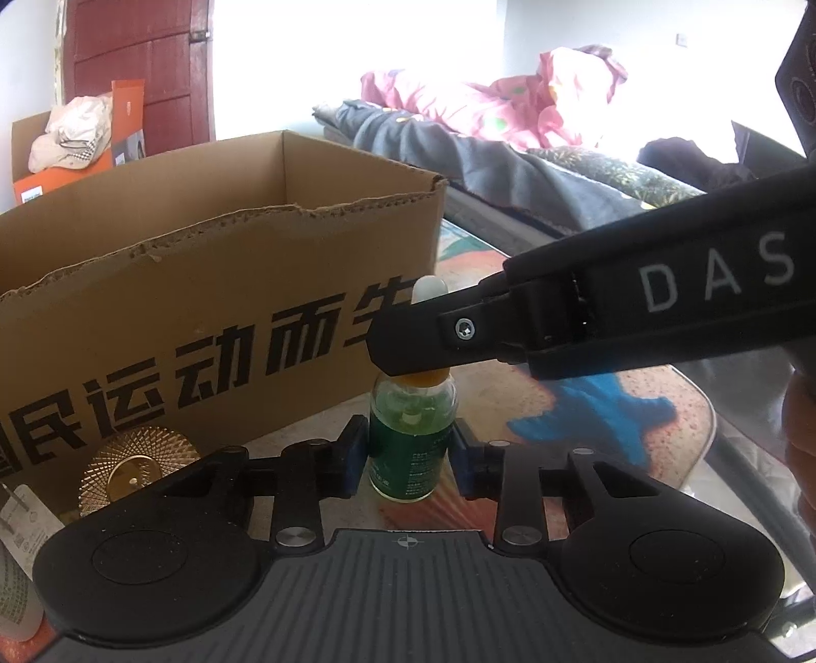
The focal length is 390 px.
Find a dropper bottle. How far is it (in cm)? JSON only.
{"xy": [412, 408], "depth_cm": 11.3}
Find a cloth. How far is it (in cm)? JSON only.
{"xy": [554, 106], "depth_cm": 59.6}
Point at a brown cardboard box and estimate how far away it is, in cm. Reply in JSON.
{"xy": [222, 330], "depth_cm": 13.1}
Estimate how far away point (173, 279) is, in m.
0.108
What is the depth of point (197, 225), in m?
0.105
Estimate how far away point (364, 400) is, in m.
0.207
